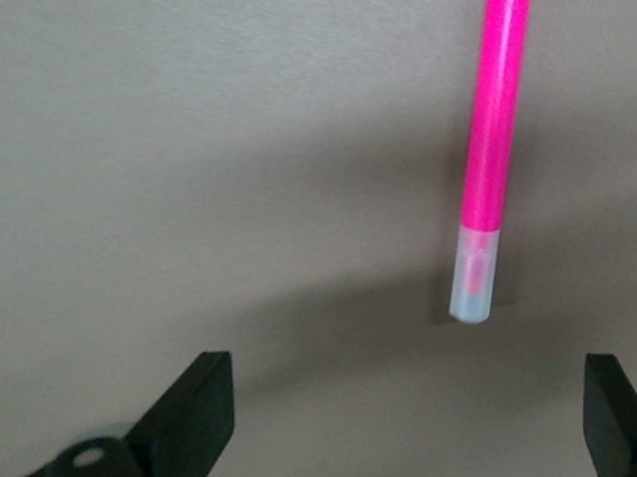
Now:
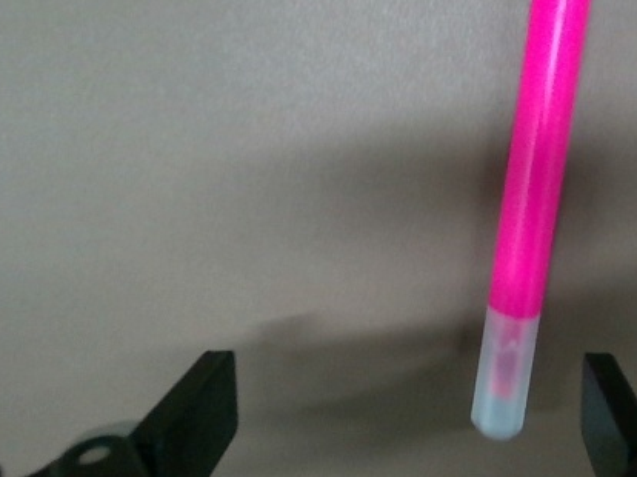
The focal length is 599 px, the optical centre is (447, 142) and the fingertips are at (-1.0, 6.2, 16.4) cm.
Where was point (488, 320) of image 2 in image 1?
[460, 236]
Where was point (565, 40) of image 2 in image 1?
[514, 25]
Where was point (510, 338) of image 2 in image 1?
[479, 247]
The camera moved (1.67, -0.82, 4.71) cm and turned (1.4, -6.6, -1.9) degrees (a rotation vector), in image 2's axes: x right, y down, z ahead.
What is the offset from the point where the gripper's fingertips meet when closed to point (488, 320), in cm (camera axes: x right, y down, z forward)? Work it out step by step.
Same point in image 1: (460, 236)
Lens distortion: small
With the camera's turn undone = (460, 236) rotated by (-1.4, 6.6, 1.9) degrees = (526, 254)
Shift in y = 254 − 320 = -66 px
Pixels from centre = 254 − 142 = 112 px
Depth = (focal length × move down − pixels from centre × move ahead) / shift = (599 × (-0.82) − 112 × 4.71) / (-66) = (-491.18 − 527.52) / (-66) = -1018.7 / (-66) = 15.4 cm
Right of the camera = (x − centre x) × depth / focal length = (488 − 447) × 15.4 / 599 = 1.1 cm
Down from the camera = (y − centre y) × depth / focal length = (320 − 142) × 15.4 / 599 = 4.6 cm
Offset = (right, down, depth) − fingertips = (1.1, 4.6, 15.4) − (-1.0, 6.2, 16.4) = (2.1, -1.6, -1.0) cm
Between the fingers? maybe
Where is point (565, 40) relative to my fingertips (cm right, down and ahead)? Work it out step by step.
Same point in image 1: (514, 25)
Lens distortion: small
With the camera's turn undone = (514, 25) rotated by (-1.4, 6.6, 1.9) degrees = (588, 41)
Shift in x = 588 − 565 = 23 px
Pixels from centre = 588 − 447 = 141 px
Depth = (focal length × move right − pixels from centre × move ahead) / shift = (599 × 1.67 − 141 × 4.71) / 23 = (1000.33 − 664.11) / 23 = 336.22 / 23 = 14.6 cm
Right of the camera = (x − centre x) × depth / focal length = (565 − 447) × 14.6 / 599 = 2.9 cm
Down from the camera = (y − centre y) × depth / focal length = (40 − 142) × 14.6 / 599 = -2.5 cm
Offset = (right, down, depth) − fingertips = (2.9, -2.5, 14.6) − (-1.0, 6.2, 16.4) = (3.9, -8.7, -1.8) cm
Between the fingers? no
